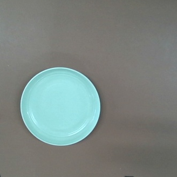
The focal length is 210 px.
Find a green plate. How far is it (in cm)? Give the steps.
Position in the image: (60, 107)
Edge pixels: (20, 106), (100, 106)
Apparent size = 100 - 20 = 80 px
Real size ≈ 20.1 cm
Distance from the camera = focal length * real size / apparent size = 210 * 20.1 / 80 = 52.8 cm
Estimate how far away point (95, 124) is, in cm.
53.1
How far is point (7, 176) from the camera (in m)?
0.581
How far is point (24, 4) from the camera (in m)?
0.505
